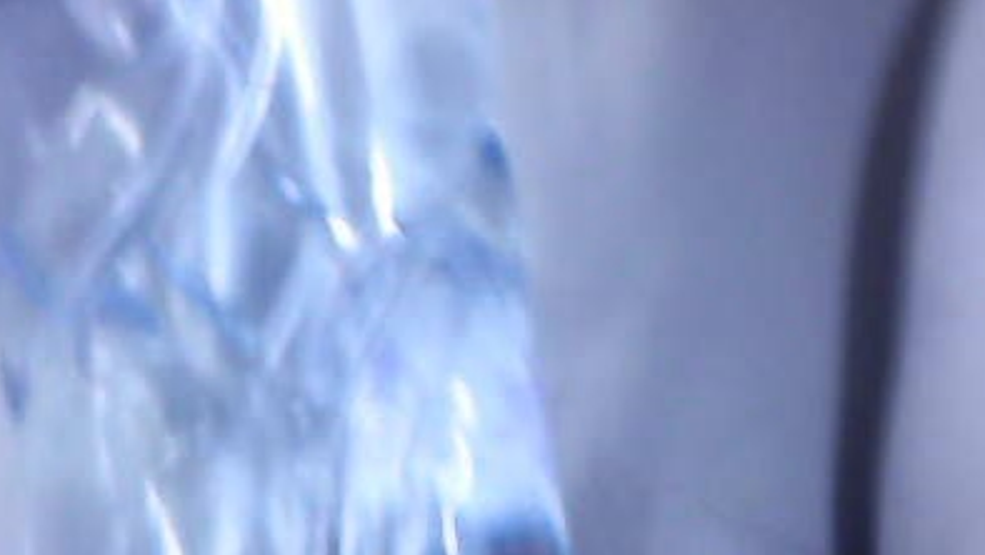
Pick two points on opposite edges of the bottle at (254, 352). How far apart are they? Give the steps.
True size ≈ 7.0 cm
Edges: (5, 389), (527, 312)
Apparent size = √((527 − 5)² + (389 − 312)²) = 528 px
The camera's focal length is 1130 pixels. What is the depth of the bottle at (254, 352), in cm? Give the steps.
Distance from the camera = focal length × true size ÷ apparent size = 1130 × 7.0 ÷ 528 = 15.0 cm
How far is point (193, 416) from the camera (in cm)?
15.1
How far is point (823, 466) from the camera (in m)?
0.173
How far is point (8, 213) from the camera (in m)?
0.146
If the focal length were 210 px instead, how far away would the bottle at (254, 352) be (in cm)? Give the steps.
Distance from the camera = focal length × true size ÷ apparent size = 210 × 7.0 ÷ 528 = 2.8 cm
